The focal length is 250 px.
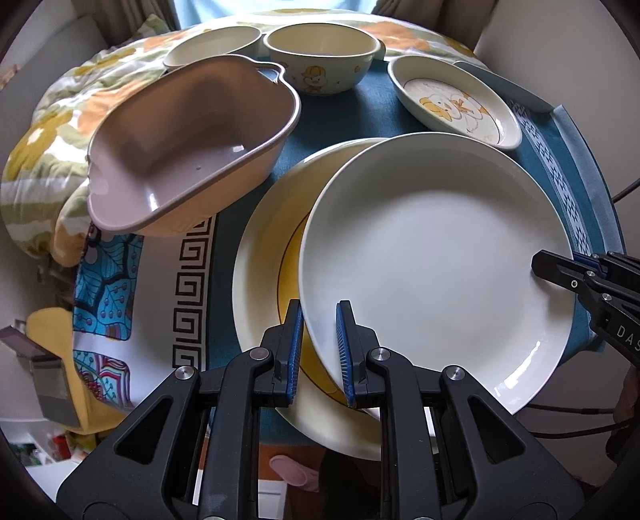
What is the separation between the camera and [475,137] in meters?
0.210

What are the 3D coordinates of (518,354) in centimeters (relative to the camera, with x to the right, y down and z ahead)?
(12.5, 6.8, 10.5)

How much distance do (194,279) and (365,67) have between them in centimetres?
24.2

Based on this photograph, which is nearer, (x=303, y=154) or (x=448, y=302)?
(x=448, y=302)

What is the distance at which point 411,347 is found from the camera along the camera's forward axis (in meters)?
0.120

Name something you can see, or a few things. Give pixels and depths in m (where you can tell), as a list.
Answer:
- pink bowl (188, 148): 0.190 m
- floral quilt (44, 136)
- white plate (432, 264): 0.144 m
- cream cartoon bowl (322, 60): 0.168 m
- duck-print dish (456, 104): 0.236 m
- shallower cream bowl (212, 46)

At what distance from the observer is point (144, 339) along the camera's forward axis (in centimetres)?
13.2

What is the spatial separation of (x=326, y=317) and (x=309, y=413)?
5.4 cm

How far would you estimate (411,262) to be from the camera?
14.5cm

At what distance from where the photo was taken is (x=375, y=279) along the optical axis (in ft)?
0.457

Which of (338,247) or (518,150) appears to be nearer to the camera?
(338,247)

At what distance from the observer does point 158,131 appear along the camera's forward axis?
0.172m

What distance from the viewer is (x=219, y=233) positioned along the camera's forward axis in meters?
0.168

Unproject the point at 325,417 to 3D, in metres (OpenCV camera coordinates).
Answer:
(0.003, 0.090, 0.106)

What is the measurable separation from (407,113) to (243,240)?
217 mm

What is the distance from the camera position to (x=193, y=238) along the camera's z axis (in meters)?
0.165

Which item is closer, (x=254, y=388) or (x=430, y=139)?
(x=254, y=388)

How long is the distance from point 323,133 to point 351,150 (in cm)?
5.8
